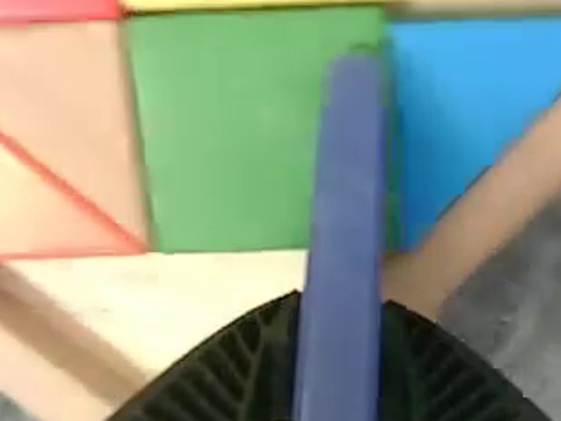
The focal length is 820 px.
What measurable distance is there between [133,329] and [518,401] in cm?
6.9

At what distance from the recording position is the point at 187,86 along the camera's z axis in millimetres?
120

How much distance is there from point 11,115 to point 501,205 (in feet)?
0.242

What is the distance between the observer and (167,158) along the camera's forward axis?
0.124 metres

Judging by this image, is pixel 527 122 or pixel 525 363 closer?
pixel 527 122

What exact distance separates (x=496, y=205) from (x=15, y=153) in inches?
2.85

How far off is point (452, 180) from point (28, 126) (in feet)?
0.208

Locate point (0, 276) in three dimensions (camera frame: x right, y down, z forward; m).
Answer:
(-0.045, 0.011, 0.142)

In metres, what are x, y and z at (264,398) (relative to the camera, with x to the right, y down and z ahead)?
(-0.002, 0.024, 0.107)

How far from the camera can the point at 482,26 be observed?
0.376 feet

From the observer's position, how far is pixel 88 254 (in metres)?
0.131

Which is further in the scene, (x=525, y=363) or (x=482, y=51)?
(x=525, y=363)

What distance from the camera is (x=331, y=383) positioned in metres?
0.098

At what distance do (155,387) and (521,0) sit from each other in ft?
0.234

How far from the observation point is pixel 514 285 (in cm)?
13.5

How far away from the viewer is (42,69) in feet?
0.404

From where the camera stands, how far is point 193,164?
4.88 inches

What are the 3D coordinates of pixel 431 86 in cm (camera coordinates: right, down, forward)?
(2.2, -1.8, 11.8)

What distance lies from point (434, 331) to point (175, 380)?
0.035 metres

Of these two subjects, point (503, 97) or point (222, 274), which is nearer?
point (503, 97)

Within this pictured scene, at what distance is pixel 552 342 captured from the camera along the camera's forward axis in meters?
0.137
